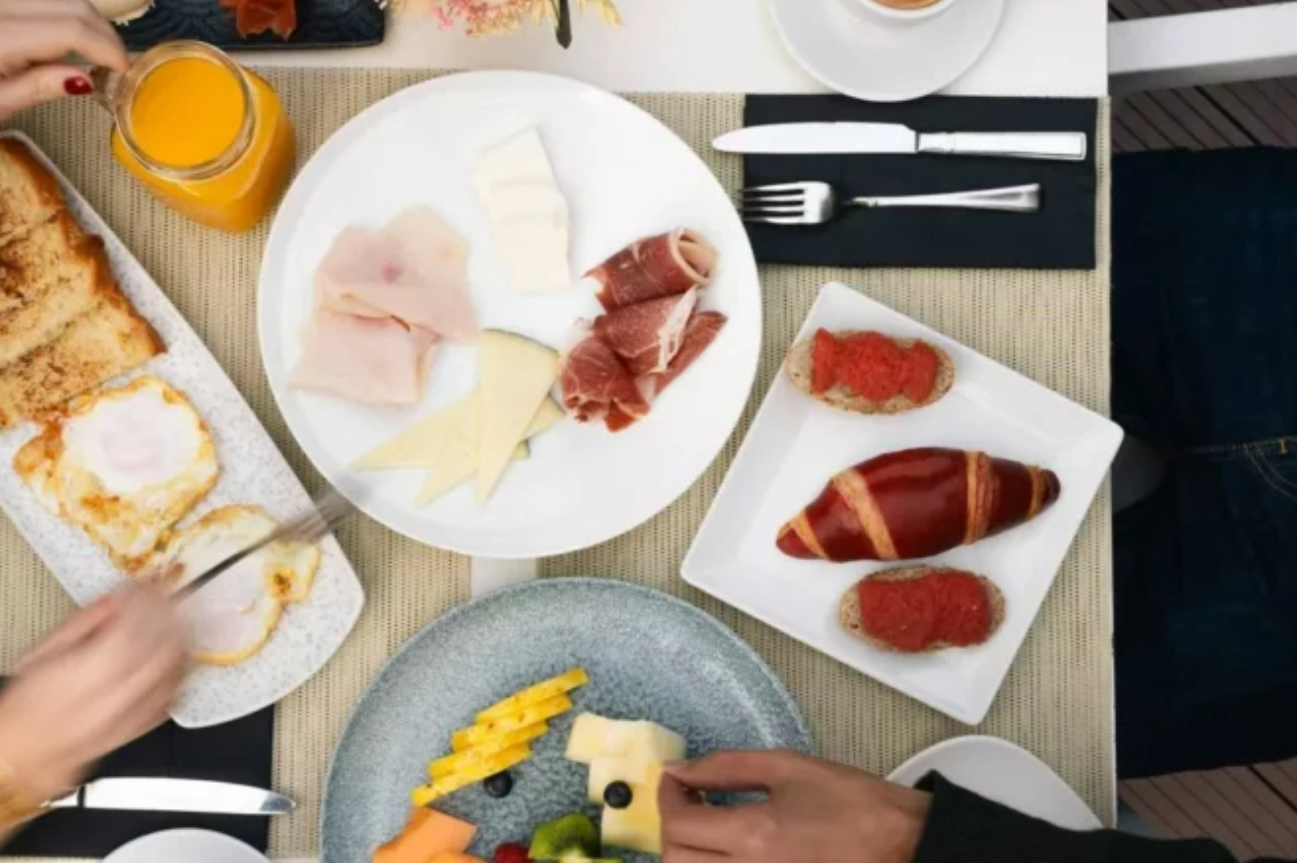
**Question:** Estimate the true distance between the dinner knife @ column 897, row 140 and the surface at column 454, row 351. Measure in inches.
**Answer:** 11.5in

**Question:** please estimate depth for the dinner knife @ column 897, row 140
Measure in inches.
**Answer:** 44.0in

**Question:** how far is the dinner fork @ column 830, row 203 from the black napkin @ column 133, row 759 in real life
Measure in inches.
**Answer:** 20.9in

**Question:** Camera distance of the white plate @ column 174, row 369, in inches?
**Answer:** 44.5in

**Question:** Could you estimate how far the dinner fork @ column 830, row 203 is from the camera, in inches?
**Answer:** 44.0in

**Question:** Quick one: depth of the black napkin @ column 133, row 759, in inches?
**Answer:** 44.1in

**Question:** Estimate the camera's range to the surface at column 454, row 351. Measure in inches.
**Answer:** 44.0in

